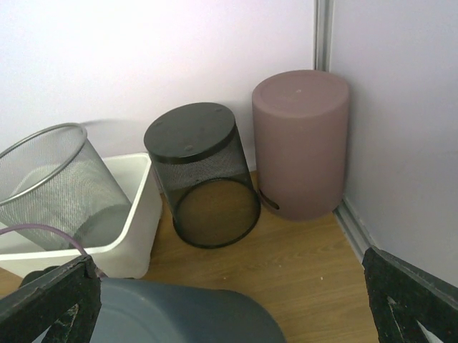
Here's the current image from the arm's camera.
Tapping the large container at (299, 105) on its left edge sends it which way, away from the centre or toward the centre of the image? Away from the centre
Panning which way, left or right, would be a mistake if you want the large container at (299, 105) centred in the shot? Left
